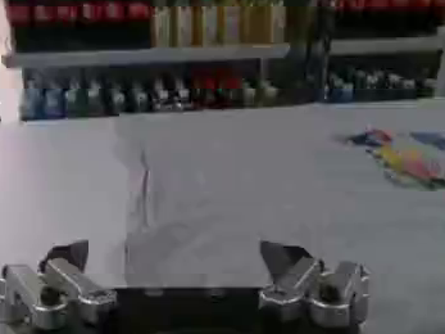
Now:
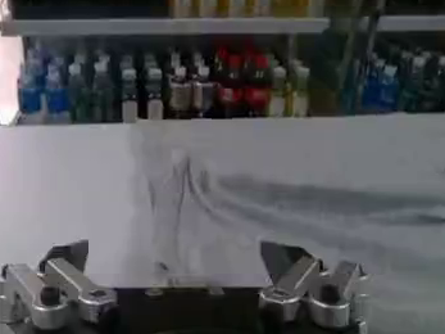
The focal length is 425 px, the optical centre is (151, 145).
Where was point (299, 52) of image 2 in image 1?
[268, 74]
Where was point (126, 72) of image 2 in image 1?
[116, 97]
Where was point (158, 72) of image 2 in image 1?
[144, 96]
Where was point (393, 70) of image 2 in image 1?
[350, 87]
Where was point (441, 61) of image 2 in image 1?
[390, 78]
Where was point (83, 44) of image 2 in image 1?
[77, 74]
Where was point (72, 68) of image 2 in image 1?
[68, 95]
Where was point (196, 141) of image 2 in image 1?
[162, 128]
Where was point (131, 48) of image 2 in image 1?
[119, 76]
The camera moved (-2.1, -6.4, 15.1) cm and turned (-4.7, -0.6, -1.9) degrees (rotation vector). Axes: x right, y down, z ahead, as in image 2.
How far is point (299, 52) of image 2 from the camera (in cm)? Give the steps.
Match in image 1: (268, 74)
Lens distortion: small
Corrected for the turn = (268, 74) rotated by (4.7, 0.6, 1.9) degrees = (278, 41)
Shift in x = 278 - 299 = -21 px
Pixels from centre = 278 - 151 = 127 px
Depth = (focal length × move right - pixels from centre × move ahead) / shift = (425 × (-2.1) - 127 × 15.1) / (-21) = (-892.5 - 1917.7) / (-21) = -2810.2 / (-21) = 133.8 cm
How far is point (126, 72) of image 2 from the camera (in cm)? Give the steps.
Match in image 1: (116, 97)
Lens distortion: small
Corrected for the turn = (116, 97) rotated by (4.7, 0.6, 1.9) degrees = (122, 60)
Shift in y = 60 - 72 = -12 px
Pixels from centre = 60 - 145 = -85 px
Depth = (focal length × move down - pixels from centre × move ahead) / shift = (425 × (-6.4) - (-85) × 15.1) / (-12) = (-2720 - (-1283.5)) / (-12) = -1436.5 / (-12) = 119.7 cm
